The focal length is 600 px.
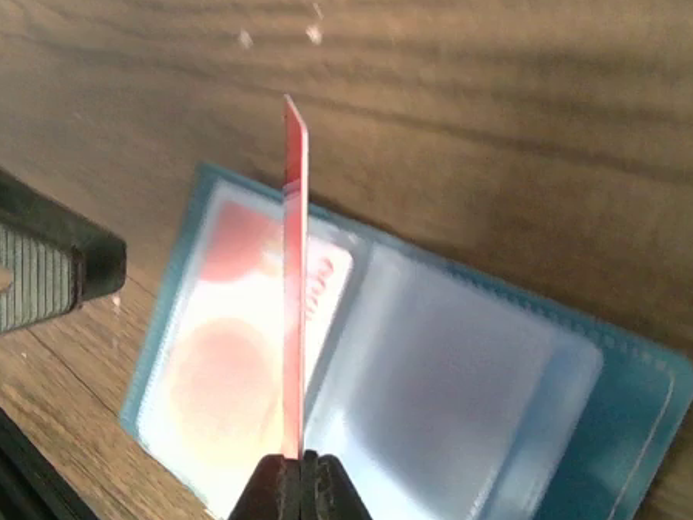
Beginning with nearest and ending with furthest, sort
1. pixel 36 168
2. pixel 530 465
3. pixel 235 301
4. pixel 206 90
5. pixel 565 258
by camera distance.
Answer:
1. pixel 530 465
2. pixel 565 258
3. pixel 235 301
4. pixel 206 90
5. pixel 36 168

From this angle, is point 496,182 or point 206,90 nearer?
point 496,182

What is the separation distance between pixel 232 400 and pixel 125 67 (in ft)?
0.539

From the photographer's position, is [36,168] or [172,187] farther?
[36,168]

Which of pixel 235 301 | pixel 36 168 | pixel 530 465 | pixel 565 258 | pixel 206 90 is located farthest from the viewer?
pixel 36 168

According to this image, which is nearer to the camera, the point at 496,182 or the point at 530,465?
the point at 530,465

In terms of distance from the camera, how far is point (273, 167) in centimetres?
20.2

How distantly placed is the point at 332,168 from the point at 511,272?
66 mm

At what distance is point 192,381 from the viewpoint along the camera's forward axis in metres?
0.193

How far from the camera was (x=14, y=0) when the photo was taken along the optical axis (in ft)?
1.108

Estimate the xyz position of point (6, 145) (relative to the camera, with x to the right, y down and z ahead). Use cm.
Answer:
(-19.0, -6.4, 32.0)

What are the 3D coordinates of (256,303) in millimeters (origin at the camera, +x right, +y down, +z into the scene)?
(-28, 13, 183)

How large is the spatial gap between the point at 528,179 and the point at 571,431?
0.063m

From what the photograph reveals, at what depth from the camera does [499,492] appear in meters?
0.122

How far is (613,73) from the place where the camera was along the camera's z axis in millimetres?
146

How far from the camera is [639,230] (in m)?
0.138

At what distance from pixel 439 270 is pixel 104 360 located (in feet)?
0.524

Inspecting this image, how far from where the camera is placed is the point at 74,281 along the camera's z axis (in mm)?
131

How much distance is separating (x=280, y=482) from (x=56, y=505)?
0.225 meters

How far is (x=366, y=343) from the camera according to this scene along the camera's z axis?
15.8cm

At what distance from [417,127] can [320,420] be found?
8.6cm

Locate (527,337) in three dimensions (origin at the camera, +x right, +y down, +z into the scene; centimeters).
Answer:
(3.7, 1.6, 12.6)

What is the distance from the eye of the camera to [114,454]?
0.761 feet
